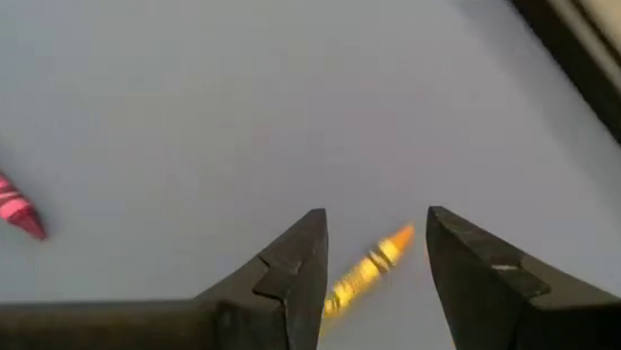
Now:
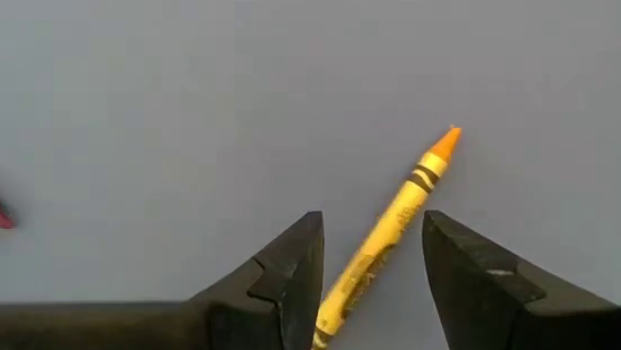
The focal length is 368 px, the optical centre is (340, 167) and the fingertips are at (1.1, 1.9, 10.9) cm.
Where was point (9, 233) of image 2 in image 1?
[43, 242]
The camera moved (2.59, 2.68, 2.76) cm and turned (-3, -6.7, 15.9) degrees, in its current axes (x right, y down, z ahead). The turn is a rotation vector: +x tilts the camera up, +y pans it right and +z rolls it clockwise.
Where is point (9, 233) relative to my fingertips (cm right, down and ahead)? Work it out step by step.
Same point in image 1: (43, 242)
Lens distortion: small
Without the rotation = (43, 242) rotated by (3, 6.7, -15.9) degrees = (137, 283)
Parallax in x = 137 − 9 = 128 px
Pixels from centre = 137 − 340 = -203 px
Depth = (focal length × move right − pixels from centre × move ahead) / parallax = (368 × 2.59 − (-203) × 2.76) / 128 = (953.12 − (-560.28)) / 128 = 1513.4 / 128 = 11.8 cm
Right of the camera = (x − centre x) × depth / focal length = (9 − 340) × 11.8 / 368 = -10.6 cm
Down from the camera = (y − centre y) × depth / focal length = (233 − 167) × 11.8 / 368 = 2.1 cm
From the fingertips = (right, down, depth) − fingertips = (-10.6, 2.1, 11.8) − (1.1, 1.9, 10.9) = (-11.7, 0.2, 0.9) cm
Between the fingers? no
